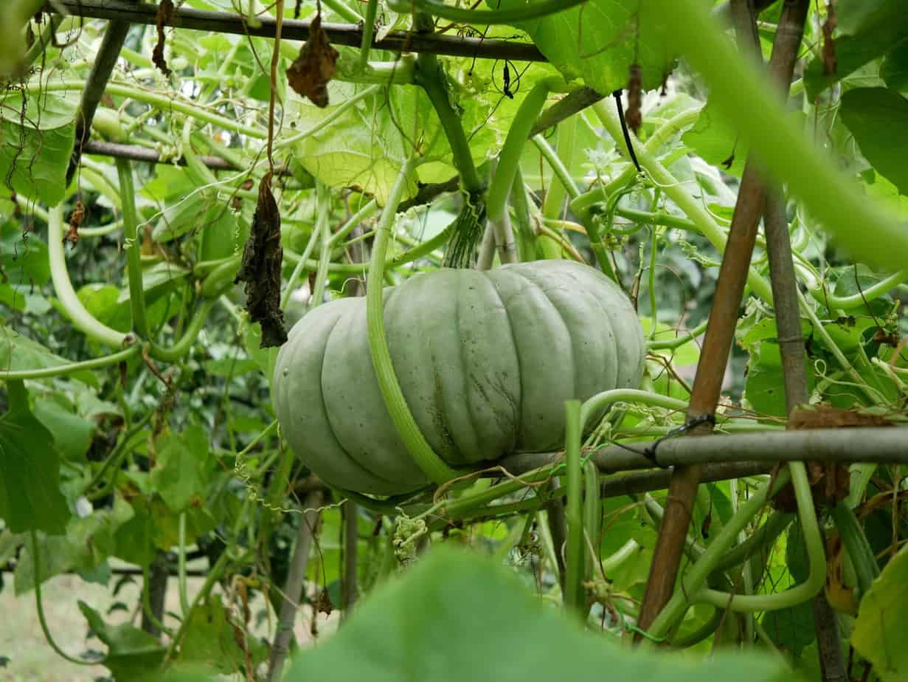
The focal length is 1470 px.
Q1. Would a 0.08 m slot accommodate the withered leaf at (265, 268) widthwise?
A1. yep

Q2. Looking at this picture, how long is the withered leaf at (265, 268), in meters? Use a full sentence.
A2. The estimated length of the withered leaf at (265, 268) is 0.15 m.

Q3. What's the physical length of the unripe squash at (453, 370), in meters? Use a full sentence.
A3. The overall length of the unripe squash at (453, 370) works out to 0.32 m.

